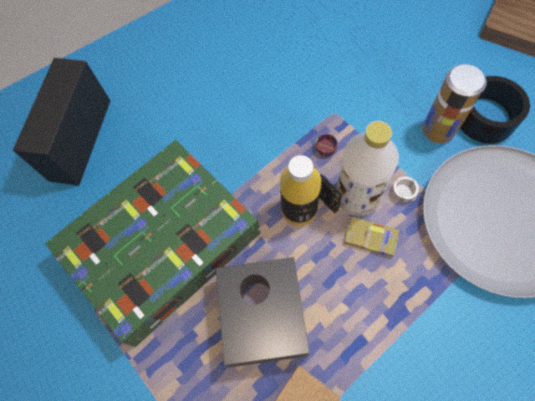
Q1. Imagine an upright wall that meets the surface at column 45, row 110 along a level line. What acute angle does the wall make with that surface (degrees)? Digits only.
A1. 90

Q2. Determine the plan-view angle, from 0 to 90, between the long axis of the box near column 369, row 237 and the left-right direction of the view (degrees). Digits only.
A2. 18

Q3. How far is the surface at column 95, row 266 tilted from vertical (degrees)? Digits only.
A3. 90

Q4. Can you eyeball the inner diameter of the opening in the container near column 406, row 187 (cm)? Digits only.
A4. 2.9

